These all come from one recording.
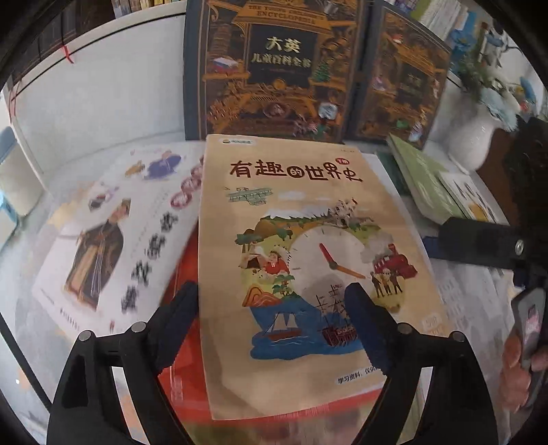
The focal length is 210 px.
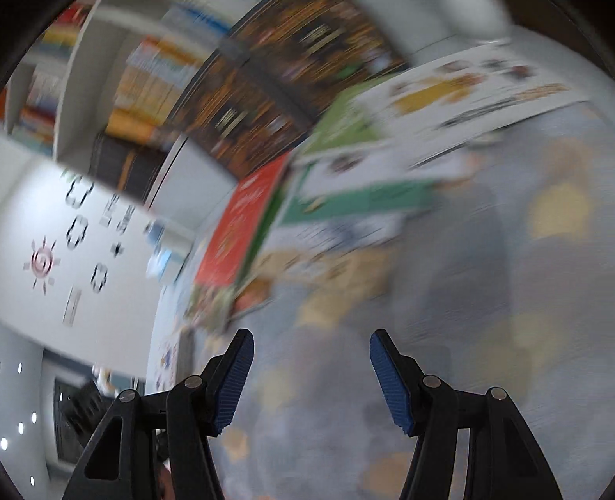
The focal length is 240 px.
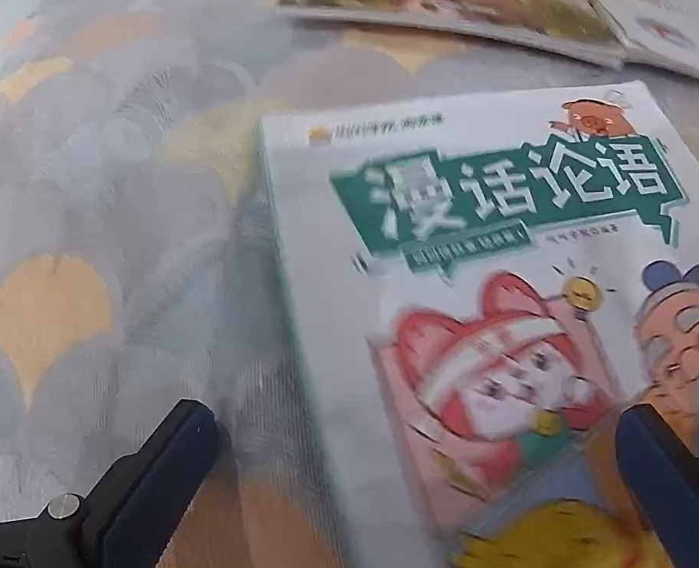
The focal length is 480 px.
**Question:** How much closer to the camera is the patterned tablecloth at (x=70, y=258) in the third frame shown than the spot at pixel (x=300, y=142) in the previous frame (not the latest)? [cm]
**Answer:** 26.1 centimetres

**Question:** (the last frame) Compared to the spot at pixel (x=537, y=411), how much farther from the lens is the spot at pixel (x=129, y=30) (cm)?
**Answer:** 9.2 centimetres

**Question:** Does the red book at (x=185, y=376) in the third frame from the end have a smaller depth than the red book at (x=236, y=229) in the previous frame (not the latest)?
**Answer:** yes

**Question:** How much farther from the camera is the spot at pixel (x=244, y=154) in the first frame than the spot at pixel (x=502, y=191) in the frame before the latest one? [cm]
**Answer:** 6.0 centimetres

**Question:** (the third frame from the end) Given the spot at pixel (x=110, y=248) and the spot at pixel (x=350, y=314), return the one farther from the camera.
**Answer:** the spot at pixel (x=110, y=248)

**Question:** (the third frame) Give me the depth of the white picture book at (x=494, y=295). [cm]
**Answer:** 13.6 centimetres

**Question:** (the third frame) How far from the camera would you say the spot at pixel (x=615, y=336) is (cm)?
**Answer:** 12.9 centimetres

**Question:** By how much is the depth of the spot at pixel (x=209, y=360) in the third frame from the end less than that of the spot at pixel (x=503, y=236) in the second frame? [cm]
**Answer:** 2.1 centimetres

